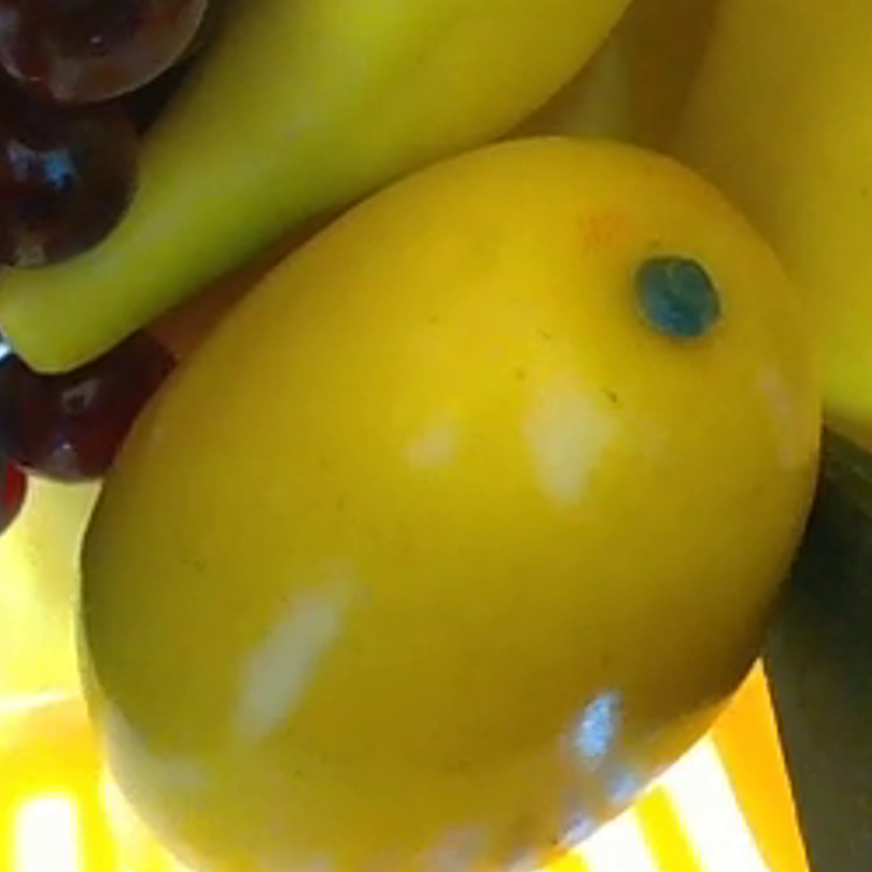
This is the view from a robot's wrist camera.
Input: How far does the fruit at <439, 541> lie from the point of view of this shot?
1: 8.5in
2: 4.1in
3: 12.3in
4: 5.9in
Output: 2
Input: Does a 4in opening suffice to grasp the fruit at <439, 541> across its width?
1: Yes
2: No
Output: 1
